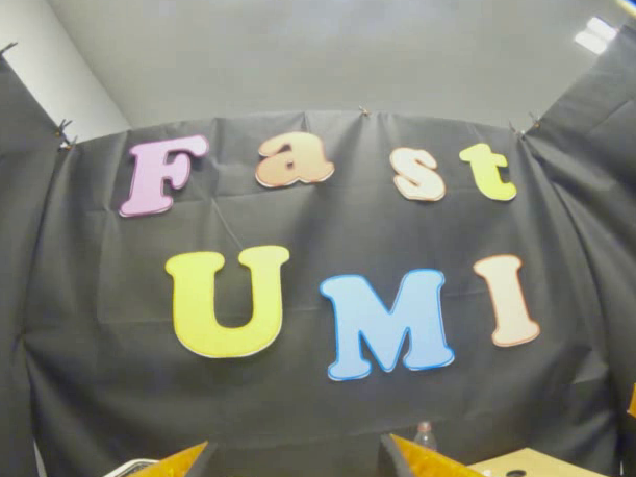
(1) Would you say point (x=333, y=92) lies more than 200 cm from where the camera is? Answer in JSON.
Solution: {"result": true}
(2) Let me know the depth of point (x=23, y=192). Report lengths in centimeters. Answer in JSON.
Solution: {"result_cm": 84.9}
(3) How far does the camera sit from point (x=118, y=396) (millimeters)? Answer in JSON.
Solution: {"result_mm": 720}
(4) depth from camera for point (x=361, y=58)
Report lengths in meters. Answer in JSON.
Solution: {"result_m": 2.126}
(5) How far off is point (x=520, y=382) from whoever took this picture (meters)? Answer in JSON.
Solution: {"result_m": 0.842}
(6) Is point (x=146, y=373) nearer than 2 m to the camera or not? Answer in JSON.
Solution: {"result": true}
